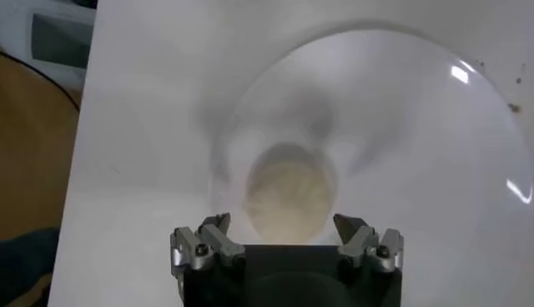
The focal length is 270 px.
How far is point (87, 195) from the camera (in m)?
0.272
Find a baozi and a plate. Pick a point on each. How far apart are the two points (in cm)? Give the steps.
Baozi: at (288, 192), depth ≈ 27.8 cm
Plate: at (435, 125), depth ≈ 28.4 cm
Difference in the image plane ≈ 16.9 cm
Depth difference = 28.4 − 27.8 = 0.6 cm
Straight-line distance = √(difference in the image plane² + depth difference²) = √(16.9² + 0.6²) = 16.9 cm
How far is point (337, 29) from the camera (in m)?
0.283
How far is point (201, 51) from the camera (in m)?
0.277
